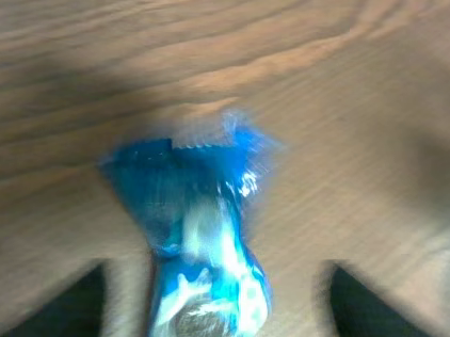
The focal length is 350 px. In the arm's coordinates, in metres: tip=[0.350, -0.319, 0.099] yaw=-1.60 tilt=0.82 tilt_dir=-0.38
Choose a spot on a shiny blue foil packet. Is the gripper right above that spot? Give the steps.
Shiny blue foil packet: at (186, 182)
Spot straight below the gripper: (145, 270)
Error right in the picture: about 0.013 m
Error up in the picture: about 0.043 m
Picture right, in the arm's axes = (cos(yaw), sin(yaw)) = (cos(-1.60), sin(-1.60)) = (-0.029, -1.000)
Picture up, in the arm's axes = (-sin(yaw), cos(yaw)) = (1.000, -0.029)
Move = error right * picture right + error up * picture up = 0.013 * (-0.029, -1.000) + 0.043 * (1.000, -0.029) = (0.043, -0.014) m
New position = tip + move = (0.350, -0.319) + (0.043, -0.014) = (0.393, -0.333) m
Distance to move = sqrt(0.043^2 + (-0.014)^2) = 0.045 m
Lined up (within 0.02 m)? 0.045 >= 0.02, so no
